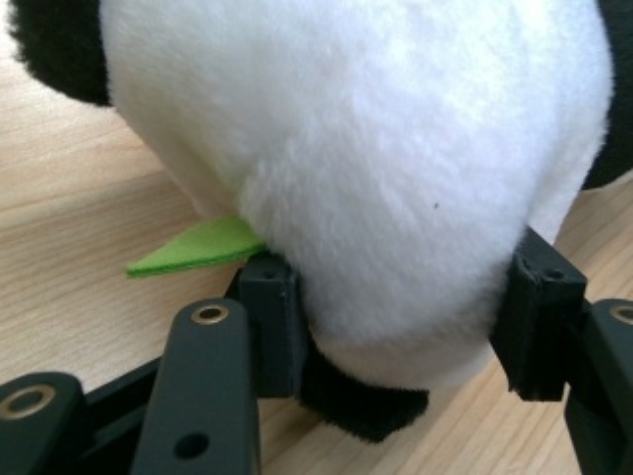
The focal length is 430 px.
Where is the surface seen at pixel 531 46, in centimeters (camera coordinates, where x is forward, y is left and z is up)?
(8.3, -4.3, 3.8)

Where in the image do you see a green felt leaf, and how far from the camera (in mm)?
[196, 244], 86 mm

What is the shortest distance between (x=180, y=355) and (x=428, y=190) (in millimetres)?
49

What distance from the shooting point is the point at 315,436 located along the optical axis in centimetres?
12.2

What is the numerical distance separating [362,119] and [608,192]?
0.718 ft

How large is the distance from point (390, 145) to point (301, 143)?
1.7 cm

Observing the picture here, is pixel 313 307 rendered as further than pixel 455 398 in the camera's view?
No

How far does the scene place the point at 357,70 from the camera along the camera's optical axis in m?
0.078

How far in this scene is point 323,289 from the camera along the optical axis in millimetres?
80

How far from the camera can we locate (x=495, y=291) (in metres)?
0.079

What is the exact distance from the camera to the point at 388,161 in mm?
77

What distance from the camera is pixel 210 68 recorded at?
8.4cm

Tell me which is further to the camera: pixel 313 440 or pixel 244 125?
pixel 313 440

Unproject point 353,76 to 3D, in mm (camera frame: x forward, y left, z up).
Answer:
(78, -7, 29)

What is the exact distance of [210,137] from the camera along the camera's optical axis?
3.33 inches

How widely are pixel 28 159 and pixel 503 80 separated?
146 millimetres

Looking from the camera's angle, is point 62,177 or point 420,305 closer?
point 420,305

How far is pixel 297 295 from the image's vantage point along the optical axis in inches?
3.19
